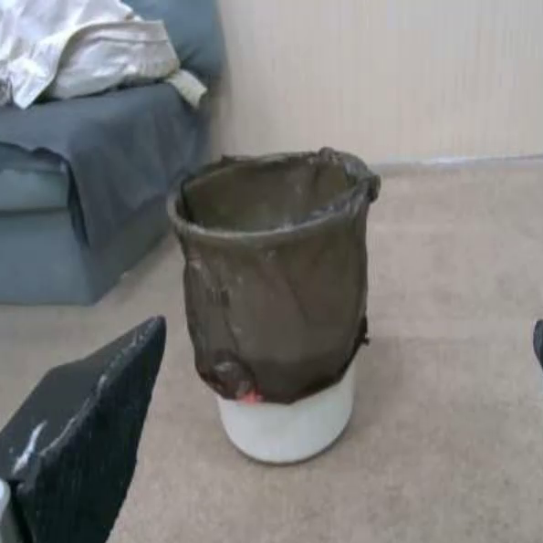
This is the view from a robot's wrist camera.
**Please check if the trash can's width goes beyond 42 centimeters.**
no

**What's the range from the camera to the trash can?**
48.6 centimeters

